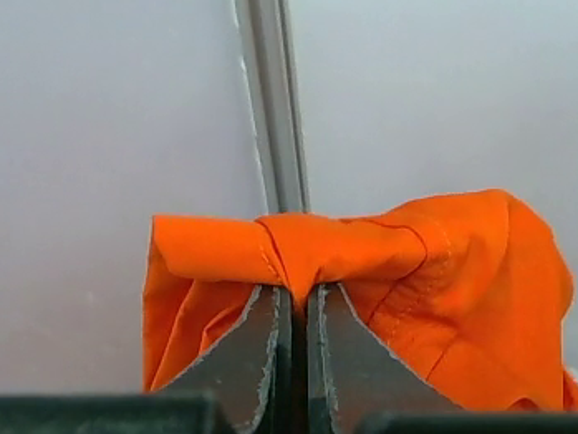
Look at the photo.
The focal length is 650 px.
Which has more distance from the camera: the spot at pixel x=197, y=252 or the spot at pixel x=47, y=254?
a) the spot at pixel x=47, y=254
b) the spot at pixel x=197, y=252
a
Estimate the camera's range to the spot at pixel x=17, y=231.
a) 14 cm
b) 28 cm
b
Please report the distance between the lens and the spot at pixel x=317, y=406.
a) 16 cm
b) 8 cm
b
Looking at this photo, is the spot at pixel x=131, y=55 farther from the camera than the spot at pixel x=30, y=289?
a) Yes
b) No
a
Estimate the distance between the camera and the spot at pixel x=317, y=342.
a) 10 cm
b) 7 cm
a
